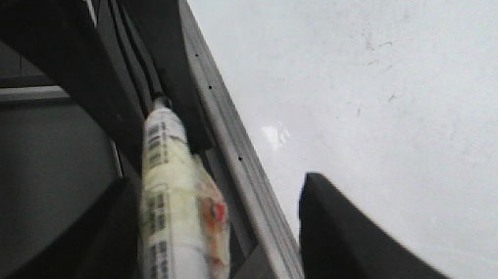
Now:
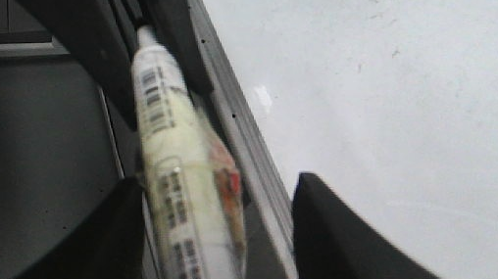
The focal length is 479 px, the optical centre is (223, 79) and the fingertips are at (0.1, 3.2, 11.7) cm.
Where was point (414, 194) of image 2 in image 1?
[413, 234]
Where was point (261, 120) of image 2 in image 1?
[266, 163]
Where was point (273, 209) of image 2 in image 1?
[279, 251]
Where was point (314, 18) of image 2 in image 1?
[314, 64]
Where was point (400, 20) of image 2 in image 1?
[395, 66]
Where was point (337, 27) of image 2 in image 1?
[336, 73]
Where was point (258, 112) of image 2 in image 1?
[263, 154]
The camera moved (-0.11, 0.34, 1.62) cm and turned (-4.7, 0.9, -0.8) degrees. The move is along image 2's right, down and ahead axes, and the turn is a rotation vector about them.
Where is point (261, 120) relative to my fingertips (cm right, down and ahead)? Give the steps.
In image 1: (266, 163)
Lens distortion: small
Corrected for the turn = (266, 163) rotated by (4.7, -0.9, 0.8) degrees = (257, 123)
Disparity in x = 257 - 261 = -4 px, too small to triangulate
Estimated depth ~ 28.7 cm
Right of the camera = (x - centre x) * depth / focal length = (261 - 223) * 28.7 / 479 = 2.3 cm
Down from the camera = (y - centre y) * depth / focal length = (120 - 79) * 28.7 / 479 = 2.5 cm
Offset = (right, down, depth) - fingertips = (2.3, 2.5, 28.7) - (0.1, 3.2, 11.7) = (2.2, -0.7, 17.0) cm
Between the fingers? no
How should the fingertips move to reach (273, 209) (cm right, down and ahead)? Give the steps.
In image 1: (279, 251)
Lens distortion: small
Corrected for the turn = (279, 251) rotated by (4.7, -0.9, 0.8) degrees = (268, 208)
Disparity in x = 268 - 273 = -5 px, too small to triangulate
Estimated depth ~ 25.9 cm
Right of the camera = (x - centre x) * depth / focal length = (273 - 223) * 25.9 / 479 = 2.7 cm
Down from the camera = (y - centre y) * depth / focal length = (209 - 79) * 25.9 / 479 = 7.0 cm
Offset = (right, down, depth) - fingertips = (2.7, 7.0, 25.9) - (0.1, 3.2, 11.7) = (2.6, 3.8, 14.2) cm
Between the fingers? no
